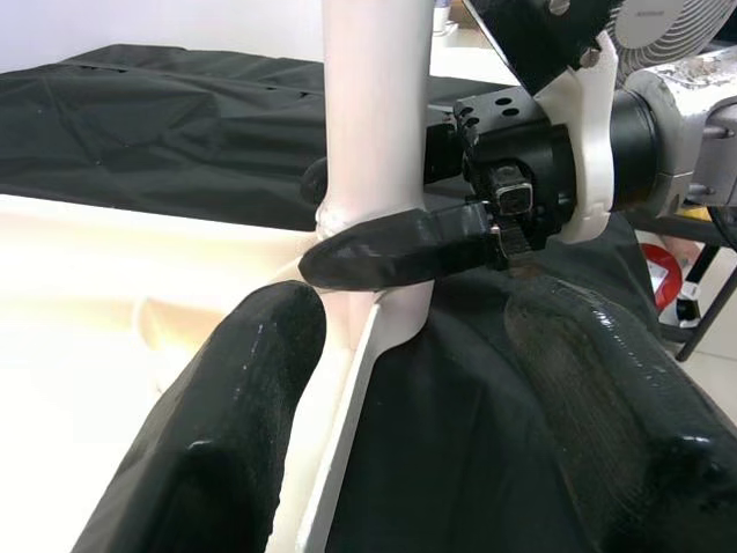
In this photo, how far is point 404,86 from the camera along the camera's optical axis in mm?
168

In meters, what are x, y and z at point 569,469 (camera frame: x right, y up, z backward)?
(0.032, -0.030, -0.073)

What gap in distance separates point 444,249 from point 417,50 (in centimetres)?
7.0

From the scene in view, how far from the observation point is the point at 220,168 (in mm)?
362

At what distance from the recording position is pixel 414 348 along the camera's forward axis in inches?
9.02

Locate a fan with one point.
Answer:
[676, 16]

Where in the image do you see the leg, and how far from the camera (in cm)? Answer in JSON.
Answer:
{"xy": [375, 103], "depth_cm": 16.9}

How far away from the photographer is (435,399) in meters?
0.204

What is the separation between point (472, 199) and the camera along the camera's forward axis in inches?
7.46

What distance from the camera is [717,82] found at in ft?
0.537

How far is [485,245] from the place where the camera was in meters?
0.167

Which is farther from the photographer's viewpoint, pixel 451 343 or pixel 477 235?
pixel 451 343

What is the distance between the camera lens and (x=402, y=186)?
0.184m

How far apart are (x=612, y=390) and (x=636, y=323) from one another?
1.4cm

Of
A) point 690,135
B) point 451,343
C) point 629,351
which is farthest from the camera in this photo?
point 451,343

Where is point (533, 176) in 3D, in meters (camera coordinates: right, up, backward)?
(0.058, 0.035, -0.166)

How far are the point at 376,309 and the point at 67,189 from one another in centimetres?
26.5

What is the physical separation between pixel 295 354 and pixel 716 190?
17.9cm

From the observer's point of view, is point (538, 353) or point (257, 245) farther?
point (257, 245)
